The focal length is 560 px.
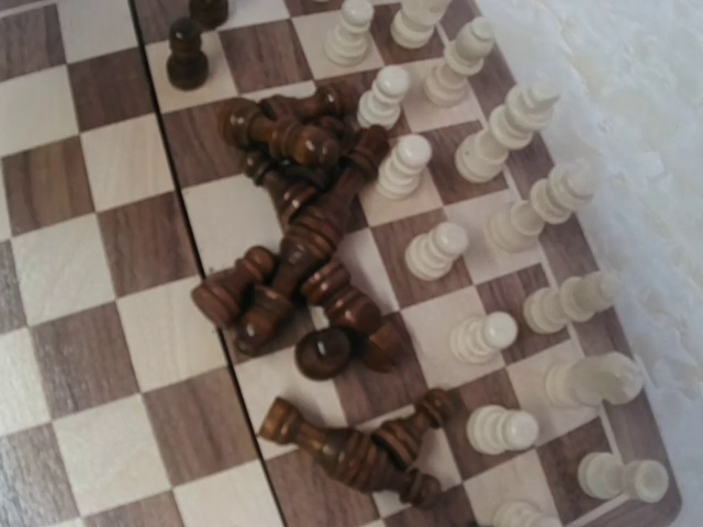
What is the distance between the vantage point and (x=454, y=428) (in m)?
0.181

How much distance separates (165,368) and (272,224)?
0.193 feet

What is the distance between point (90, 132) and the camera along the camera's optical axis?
7.20 inches

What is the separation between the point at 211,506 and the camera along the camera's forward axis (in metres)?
0.160

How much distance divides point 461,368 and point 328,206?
2.78 inches

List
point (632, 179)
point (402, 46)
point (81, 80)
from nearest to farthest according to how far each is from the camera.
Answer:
point (81, 80) → point (402, 46) → point (632, 179)

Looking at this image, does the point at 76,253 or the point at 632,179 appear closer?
the point at 76,253

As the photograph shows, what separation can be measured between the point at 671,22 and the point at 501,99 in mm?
172

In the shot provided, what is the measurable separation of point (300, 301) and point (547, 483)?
0.351ft

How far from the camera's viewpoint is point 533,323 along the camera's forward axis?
19.2cm

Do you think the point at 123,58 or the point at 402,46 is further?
the point at 402,46

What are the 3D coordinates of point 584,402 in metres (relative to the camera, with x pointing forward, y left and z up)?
(0.173, -0.079, -0.046)

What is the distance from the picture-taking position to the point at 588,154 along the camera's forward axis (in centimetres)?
25.3

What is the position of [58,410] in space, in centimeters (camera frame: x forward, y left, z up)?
(15.8, 8.8, -4.5)

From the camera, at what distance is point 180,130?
0.189m

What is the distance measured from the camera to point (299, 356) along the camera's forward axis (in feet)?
0.553

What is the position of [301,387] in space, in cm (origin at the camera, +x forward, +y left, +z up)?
(17.4, 1.4, -3.9)

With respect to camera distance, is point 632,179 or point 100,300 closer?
point 100,300

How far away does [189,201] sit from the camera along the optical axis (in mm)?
183

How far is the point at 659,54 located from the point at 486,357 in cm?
22.7

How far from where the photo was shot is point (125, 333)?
168mm

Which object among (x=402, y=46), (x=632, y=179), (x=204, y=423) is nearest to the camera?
(x=204, y=423)

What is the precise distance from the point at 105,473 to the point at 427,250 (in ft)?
0.405
